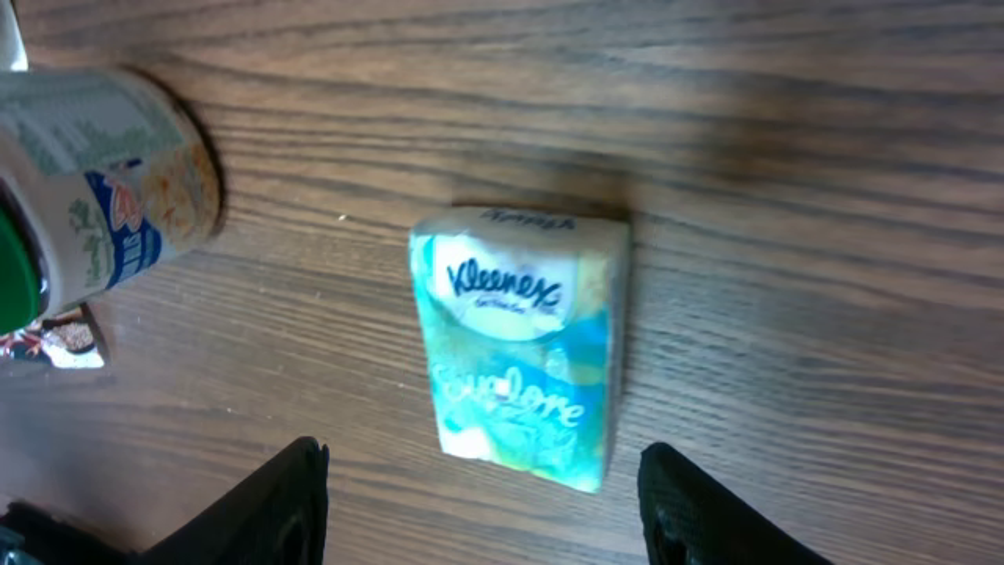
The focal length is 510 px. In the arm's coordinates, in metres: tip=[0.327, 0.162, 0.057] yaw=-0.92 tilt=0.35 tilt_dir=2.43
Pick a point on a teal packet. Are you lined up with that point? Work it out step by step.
Teal packet: at (518, 269)
Spot straight below the gripper: (548, 353)
Error right in the picture ≈ -0.009 m
Error up in the picture ≈ 0.022 m
Picture right, in the arm's axes = (cos(yaw), sin(yaw)) = (cos(-0.92), sin(-0.92)) = (0.606, -0.796)
Picture up, in the arm's axes = (-sin(yaw), cos(yaw)) = (0.796, 0.606)
Move = error right * picture right + error up * picture up = -0.009 * (0.606, -0.796) + 0.022 * (0.796, 0.606) = (0.012, 0.020) m
Goal = tip + move = (0.327, 0.162) + (0.012, 0.020) = (0.339, 0.182) m
Distance to move = sqrt(0.012^2 + 0.020^2) = 0.023 m
Lined up (within 0.02 m)? 0.023 >= 0.02, so no
